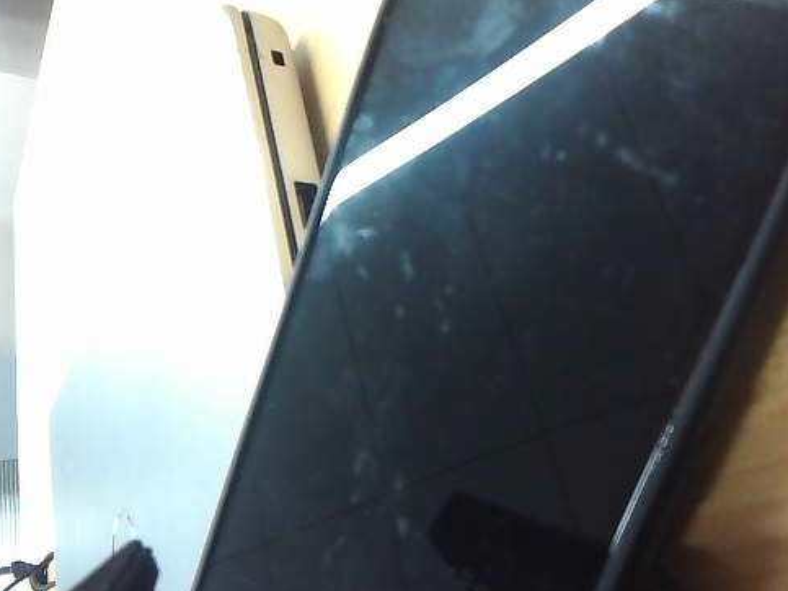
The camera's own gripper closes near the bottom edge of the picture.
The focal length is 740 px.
Input: For a straight-on approach to the phone at <584, 136>, what lateral and vertical repositioning does the gripper need first?
A. 2.4 cm to the left, then 4.9 cm down
B. 2.4 cm to the right, then 4.9 cm down
C. 2.4 cm to the right, then 4.9 cm up
D. 2.4 cm to the left, then 4.9 cm up
Output: C
Input: What's the depth to the phone at <584, 136>?
A. 4.3 cm
B. 42.4 cm
C. 9.2 cm
D. 19.8 cm
Output: C
